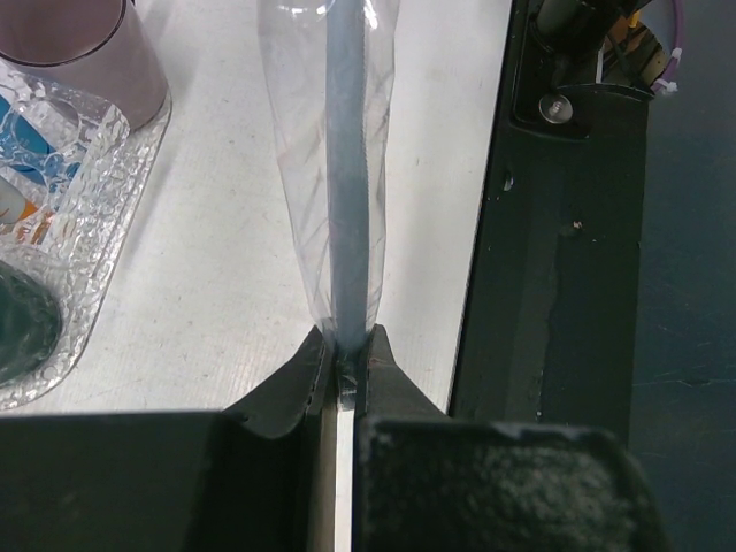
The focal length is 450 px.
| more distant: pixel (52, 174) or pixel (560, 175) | pixel (560, 175) |
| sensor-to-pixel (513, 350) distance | 0.339 m |
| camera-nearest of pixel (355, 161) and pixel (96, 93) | pixel (355, 161) |
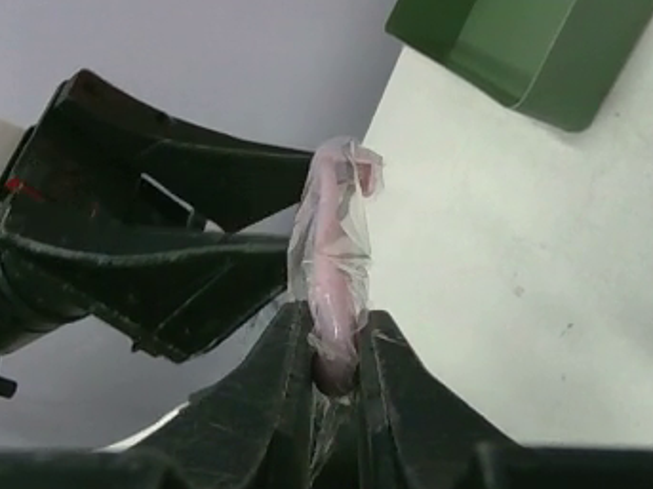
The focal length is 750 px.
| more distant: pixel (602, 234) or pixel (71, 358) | pixel (71, 358) |
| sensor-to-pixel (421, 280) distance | 0.600 m |
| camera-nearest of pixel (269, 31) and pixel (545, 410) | pixel (545, 410) |
